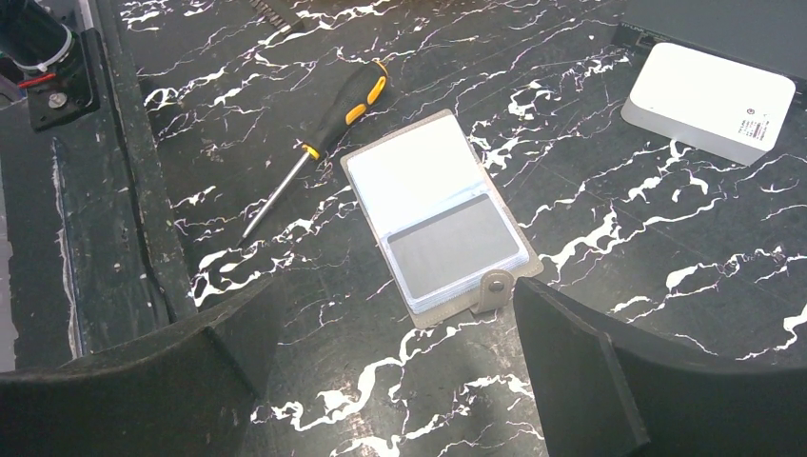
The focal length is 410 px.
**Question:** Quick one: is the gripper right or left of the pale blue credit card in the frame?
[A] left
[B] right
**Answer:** A

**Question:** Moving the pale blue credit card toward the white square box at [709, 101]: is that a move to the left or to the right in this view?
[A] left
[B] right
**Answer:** B

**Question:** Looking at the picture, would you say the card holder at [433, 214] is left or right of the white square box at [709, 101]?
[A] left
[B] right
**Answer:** A

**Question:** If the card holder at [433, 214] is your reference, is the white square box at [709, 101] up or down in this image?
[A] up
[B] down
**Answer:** A

